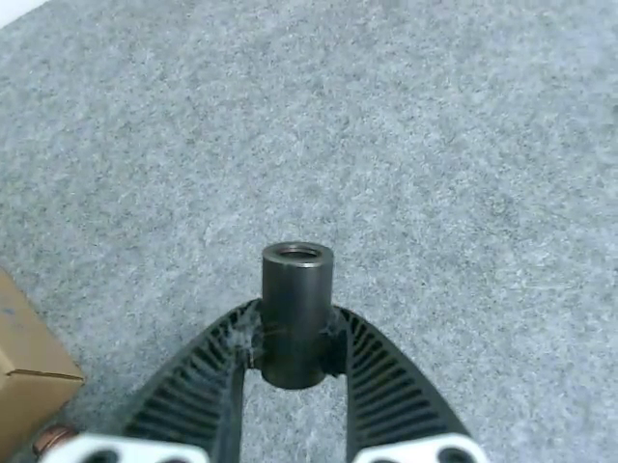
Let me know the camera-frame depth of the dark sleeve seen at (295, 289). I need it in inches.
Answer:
Depth: 4.2 inches.
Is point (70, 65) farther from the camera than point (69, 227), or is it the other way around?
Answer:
Point (70, 65) is the more distant one.
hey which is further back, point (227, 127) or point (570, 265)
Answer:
The farther one is point (227, 127).
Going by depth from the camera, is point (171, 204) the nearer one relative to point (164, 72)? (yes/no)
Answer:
yes
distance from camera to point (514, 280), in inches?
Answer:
Its depth is about 8.8 inches.
